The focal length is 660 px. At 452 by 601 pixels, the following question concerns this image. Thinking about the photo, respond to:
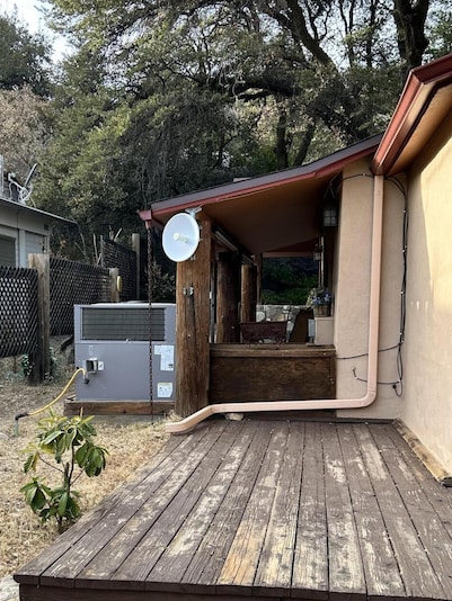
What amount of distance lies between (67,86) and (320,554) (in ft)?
46.2

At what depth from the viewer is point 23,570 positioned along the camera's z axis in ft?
7.53

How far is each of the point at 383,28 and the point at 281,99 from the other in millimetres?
2526

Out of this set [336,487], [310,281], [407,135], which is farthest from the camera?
[310,281]

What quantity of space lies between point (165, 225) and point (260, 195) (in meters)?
0.89

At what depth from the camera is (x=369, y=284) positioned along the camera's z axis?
5514 millimetres

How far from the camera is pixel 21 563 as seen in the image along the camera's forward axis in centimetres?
302

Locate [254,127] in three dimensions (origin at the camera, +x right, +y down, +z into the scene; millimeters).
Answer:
(602, -3748, 14807)

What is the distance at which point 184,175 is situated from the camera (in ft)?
48.3

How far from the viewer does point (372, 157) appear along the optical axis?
215 inches

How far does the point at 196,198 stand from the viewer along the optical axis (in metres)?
5.60

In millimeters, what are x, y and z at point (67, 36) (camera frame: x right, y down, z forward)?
(-3594, -5913, 15258)

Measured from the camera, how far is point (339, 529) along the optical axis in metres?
2.81

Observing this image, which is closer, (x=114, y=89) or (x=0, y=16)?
(x=114, y=89)

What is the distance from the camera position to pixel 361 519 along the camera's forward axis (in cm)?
295

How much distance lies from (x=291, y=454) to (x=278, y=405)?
1.18 meters

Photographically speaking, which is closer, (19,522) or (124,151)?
(19,522)

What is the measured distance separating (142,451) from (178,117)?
8748 millimetres

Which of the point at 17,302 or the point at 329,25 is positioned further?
the point at 329,25

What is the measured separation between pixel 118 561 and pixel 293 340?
24.9 ft

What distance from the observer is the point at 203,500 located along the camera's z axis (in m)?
3.26

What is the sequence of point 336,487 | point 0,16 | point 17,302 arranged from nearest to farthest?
point 336,487 < point 17,302 < point 0,16

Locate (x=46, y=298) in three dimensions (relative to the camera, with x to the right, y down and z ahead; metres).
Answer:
(-2.57, -0.02, 9.34)
